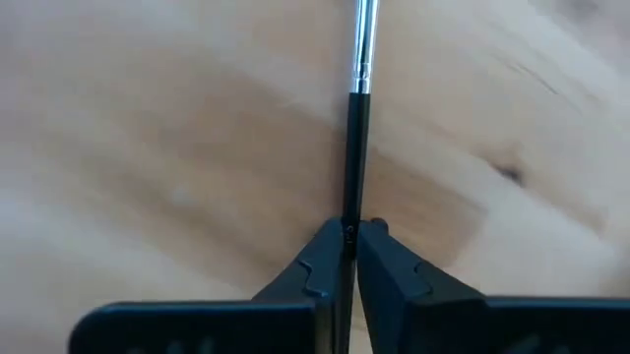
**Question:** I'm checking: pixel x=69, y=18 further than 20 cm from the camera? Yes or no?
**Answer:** No

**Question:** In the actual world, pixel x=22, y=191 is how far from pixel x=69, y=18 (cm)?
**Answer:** 5.2 cm

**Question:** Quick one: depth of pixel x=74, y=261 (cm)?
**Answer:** 10.1 cm

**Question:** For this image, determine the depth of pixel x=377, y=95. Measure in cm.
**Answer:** 8.7 cm

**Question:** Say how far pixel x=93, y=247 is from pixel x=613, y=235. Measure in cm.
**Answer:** 16.9 cm

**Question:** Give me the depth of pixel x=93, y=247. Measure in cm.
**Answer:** 9.9 cm

